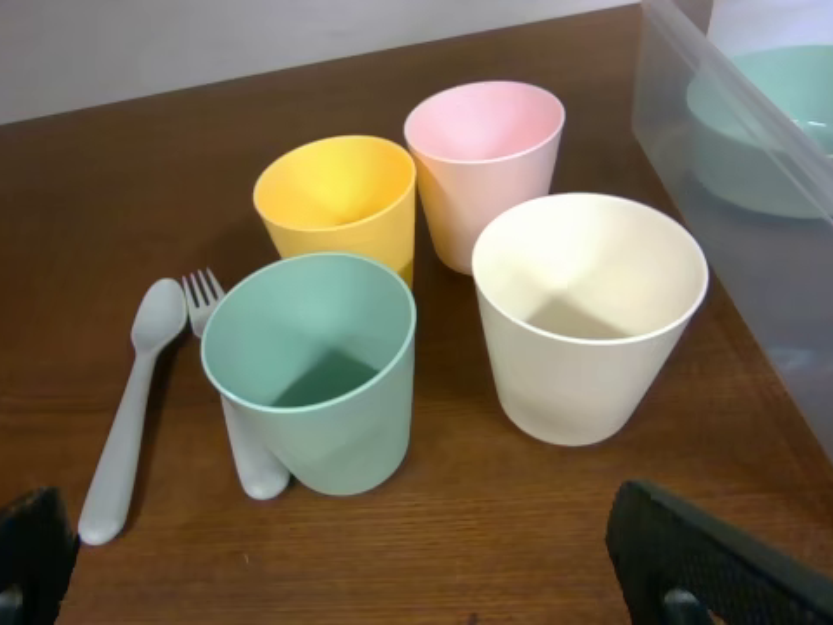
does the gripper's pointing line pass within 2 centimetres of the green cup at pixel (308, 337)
nope
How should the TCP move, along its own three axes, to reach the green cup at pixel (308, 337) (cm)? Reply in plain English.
In the gripper frame, the offset from the fingertips to the green cup at pixel (308, 337) is 1.7 centimetres left, 4.8 centimetres down and 15.0 centimetres forward.
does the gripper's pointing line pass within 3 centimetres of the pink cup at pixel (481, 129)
nope
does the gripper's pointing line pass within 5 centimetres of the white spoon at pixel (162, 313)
nope
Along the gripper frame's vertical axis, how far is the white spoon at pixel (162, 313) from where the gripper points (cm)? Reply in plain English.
The gripper's vertical error to the white spoon at pixel (162, 313), expressed in its own frame, is 7.4 centimetres down.
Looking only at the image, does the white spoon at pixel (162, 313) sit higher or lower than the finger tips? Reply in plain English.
The white spoon at pixel (162, 313) is higher in the image.
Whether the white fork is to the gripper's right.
nope
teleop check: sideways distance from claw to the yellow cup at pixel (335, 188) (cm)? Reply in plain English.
For the fingers to line up with the yellow cup at pixel (335, 188), the hand should shift 0.6 centimetres left.
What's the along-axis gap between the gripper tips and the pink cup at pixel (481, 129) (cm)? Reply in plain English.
The remaining forward travel before the fingers are even with the pink cup at pixel (481, 129) is 25.2 centimetres.
